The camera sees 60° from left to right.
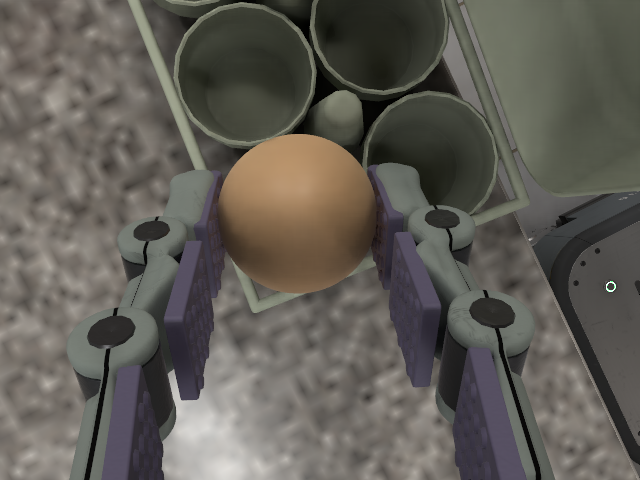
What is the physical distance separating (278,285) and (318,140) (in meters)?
0.04

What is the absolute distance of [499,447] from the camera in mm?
76

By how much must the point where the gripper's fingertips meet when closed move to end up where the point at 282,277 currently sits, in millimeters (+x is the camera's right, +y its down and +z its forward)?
(-3, 9, -10)

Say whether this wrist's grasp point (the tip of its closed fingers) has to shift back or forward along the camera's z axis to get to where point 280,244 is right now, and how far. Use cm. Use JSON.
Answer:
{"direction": "back", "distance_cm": 2.0}

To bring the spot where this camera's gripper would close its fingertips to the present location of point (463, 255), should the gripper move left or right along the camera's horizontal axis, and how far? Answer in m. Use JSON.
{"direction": "right", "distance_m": 0.037}

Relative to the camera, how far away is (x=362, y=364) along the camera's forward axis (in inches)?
8.99

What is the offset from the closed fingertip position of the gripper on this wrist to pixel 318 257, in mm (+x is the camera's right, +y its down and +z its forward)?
(5, 4, -17)

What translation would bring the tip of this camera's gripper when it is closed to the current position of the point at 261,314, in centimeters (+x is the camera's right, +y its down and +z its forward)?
(-1.8, 3.1, 8.5)

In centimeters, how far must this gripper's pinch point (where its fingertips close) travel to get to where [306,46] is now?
8.3

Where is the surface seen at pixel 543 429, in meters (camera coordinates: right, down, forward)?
(0.095, 0.080, 0.234)

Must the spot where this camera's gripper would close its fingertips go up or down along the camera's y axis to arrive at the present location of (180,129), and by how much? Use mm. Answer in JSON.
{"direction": "up", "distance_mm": 37}

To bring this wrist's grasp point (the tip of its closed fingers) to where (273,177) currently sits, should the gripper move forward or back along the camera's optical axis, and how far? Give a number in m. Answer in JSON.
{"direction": "back", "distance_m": 0.021}

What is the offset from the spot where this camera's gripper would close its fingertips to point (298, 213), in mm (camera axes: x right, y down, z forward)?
(1, -5, -24)

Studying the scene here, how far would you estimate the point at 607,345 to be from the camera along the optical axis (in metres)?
0.85

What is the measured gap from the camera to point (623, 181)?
14.5cm

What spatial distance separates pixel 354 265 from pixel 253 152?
0.121 ft

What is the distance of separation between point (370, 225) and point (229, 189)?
35 millimetres

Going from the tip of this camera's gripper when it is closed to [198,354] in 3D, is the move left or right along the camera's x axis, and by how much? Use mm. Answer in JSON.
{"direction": "left", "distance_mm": 18}

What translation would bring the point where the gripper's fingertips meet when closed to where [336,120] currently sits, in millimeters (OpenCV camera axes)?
(11, -38, 36)

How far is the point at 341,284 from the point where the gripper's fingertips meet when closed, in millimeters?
90
